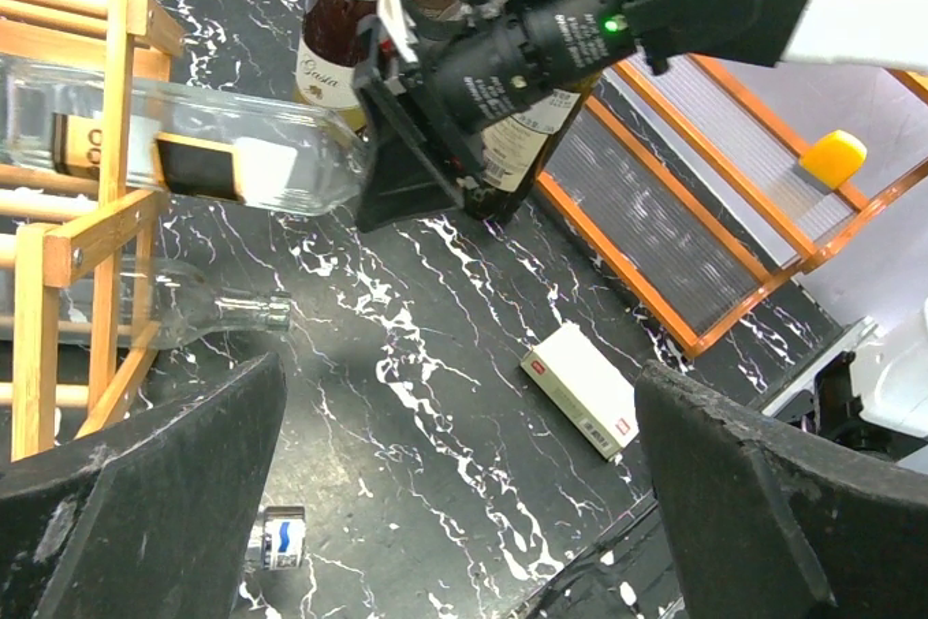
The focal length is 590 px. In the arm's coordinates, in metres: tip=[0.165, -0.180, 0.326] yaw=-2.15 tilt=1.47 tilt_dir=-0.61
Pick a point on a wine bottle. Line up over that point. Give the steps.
Wine bottle: pixel (196, 308)
Where the gripper would land: (303, 567)
Offset right in the picture ≈ -0.101 m
Offset up in the picture ≈ 0.147 m
Picture right, in the arm's axes = (cos(yaw), sin(yaw)) = (cos(-2.15), sin(-2.15)) = (-0.547, -0.837)
Picture up, in the arm's axes = (-sin(yaw), cos(yaw)) = (0.837, -0.547)
Move = offset right × picture right + offset up × picture up = -0.101 × (-0.547, -0.837) + 0.147 × (0.837, -0.547) = (0.178, 0.004) m
New position = tip + move = (0.165, -0.180) + (0.178, 0.004) = (0.343, -0.176) m
Length of the move = √(0.178² + 0.004²) = 0.178 m
Lined up already (within 0.02 m)? 0.178 ≥ 0.02, so no
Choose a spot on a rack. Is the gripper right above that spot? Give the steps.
Rack: pixel (115, 37)
Where the gripper would land: (303, 567)
Offset right in the picture ≈ -0.149 m
Offset up in the picture ≈ 0.198 m
Picture right, in the arm's axes = (cos(yaw), sin(yaw)) = (cos(-2.15), sin(-2.15)) = (-0.547, -0.837)
Picture up, in the arm's axes = (-sin(yaw), cos(yaw)) = (0.837, -0.547)
Move = offset right × picture right + offset up × picture up = -0.149 × (-0.547, -0.837) + 0.198 × (0.837, -0.547) = (0.247, 0.016) m
New position = tip + move = (0.165, -0.180) + (0.247, 0.016) = (0.412, -0.164) m
Length of the move = √(0.247² + 0.016²) = 0.248 m
Lined up (within 0.02 m)? 0.248 ≥ 0.02, so no
